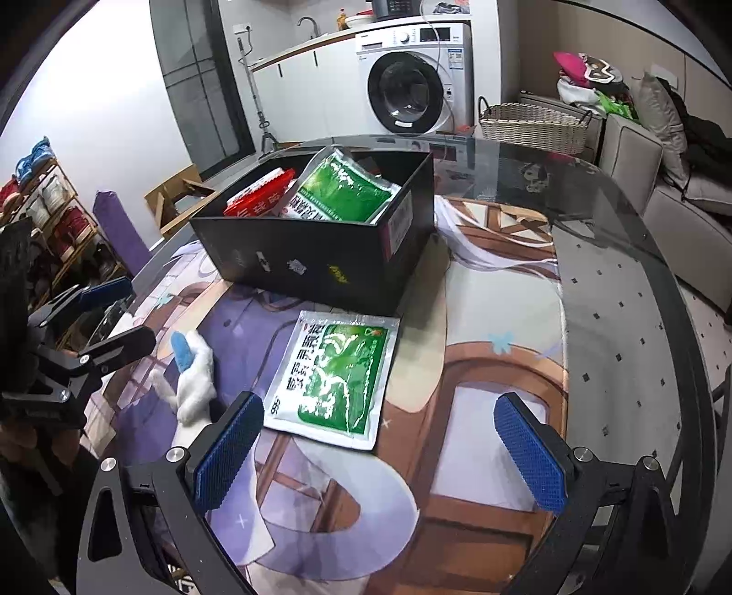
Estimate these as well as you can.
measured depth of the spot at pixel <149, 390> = 7 inches.
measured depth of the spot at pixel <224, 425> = 3 inches.
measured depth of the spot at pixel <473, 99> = 38 inches.
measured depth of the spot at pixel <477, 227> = 10 inches.
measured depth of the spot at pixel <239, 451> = 3 inches.
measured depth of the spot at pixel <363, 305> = 7 inches.
